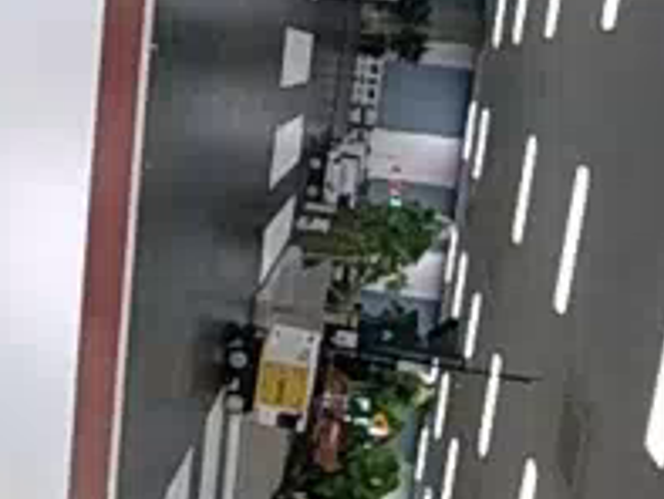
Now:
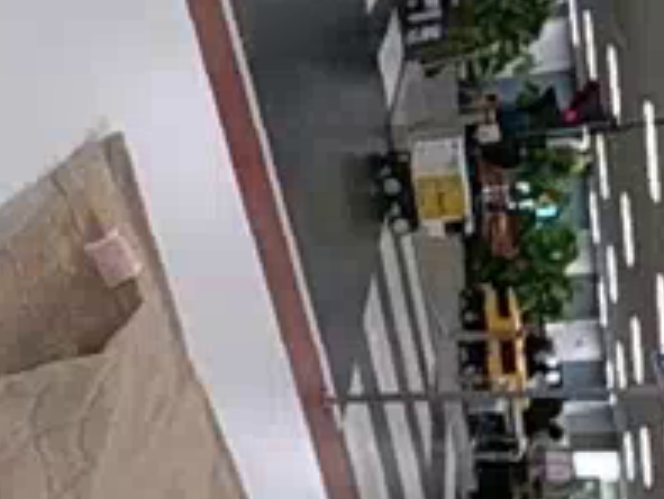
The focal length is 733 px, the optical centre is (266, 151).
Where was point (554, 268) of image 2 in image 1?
[370, 494]
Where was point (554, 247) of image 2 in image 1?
[375, 473]
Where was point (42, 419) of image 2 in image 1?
out of view
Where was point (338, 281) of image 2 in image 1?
[153, 449]
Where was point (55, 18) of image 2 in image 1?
out of view
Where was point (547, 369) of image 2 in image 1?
out of view
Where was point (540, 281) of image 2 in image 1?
out of view
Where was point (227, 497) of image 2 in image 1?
out of view
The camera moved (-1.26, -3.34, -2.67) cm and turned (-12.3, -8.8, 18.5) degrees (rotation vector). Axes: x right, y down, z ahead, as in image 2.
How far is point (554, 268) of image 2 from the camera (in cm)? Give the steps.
In image 1: (370, 494)
Lens distortion: small
Corrected for the turn = (370, 494) rotated by (12.3, 8.8, -18.5) degrees = (553, 264)
Shift in y = 264 - 268 = -4 px, too small to triangulate
Depth ≈ 1068.6 cm
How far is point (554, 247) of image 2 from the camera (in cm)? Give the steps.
In image 1: (375, 473)
Lens distortion: small
Corrected for the turn = (375, 473) rotated by (12.3, 8.8, -18.5) degrees = (553, 244)
Shift in y = 244 - 247 = -3 px, too small to triangulate
Depth ≈ 1106.5 cm
